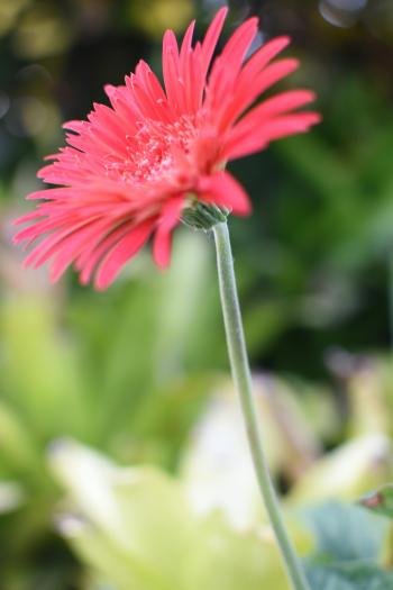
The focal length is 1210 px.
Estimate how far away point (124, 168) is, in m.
0.373
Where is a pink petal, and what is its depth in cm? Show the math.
Position in the image: (271, 133)
Edge pixels: (225, 153), (318, 114)
Size in the image = √((318 - 225)² + (153 - 114)²) = 101 px
Actual size ≈ 2.5 cm
Distance from the camera = focal length × actual size / size in the image = 1210 × 2.5 / 101 = 30.0 cm
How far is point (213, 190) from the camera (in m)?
0.301
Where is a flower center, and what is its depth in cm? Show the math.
Position in the image: (156, 152)
Edge pixels: (107, 174), (199, 133)
Size in the image = √((199 - 107)² + (174 - 133)²) = 101 px
Actual size ≈ 3.1 cm
Distance from the camera = focal length × actual size / size in the image = 1210 × 3.1 / 101 = 37.1 cm
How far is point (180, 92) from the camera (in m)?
0.355
